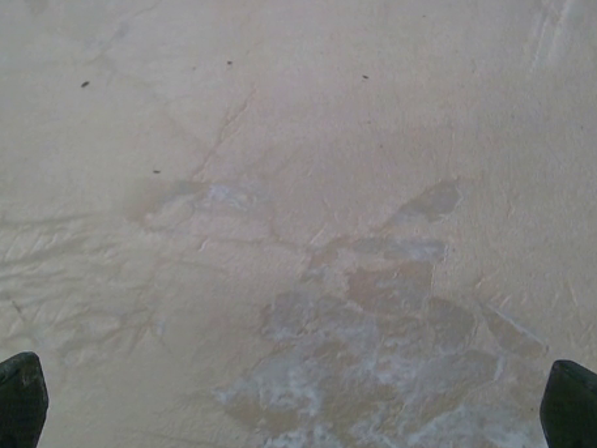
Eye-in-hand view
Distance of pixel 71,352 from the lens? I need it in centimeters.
16.5
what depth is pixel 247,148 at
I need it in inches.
8.4
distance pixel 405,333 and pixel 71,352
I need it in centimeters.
10.7
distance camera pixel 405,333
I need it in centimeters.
16.3
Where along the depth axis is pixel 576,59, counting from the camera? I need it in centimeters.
23.9
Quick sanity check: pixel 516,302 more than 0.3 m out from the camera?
nope
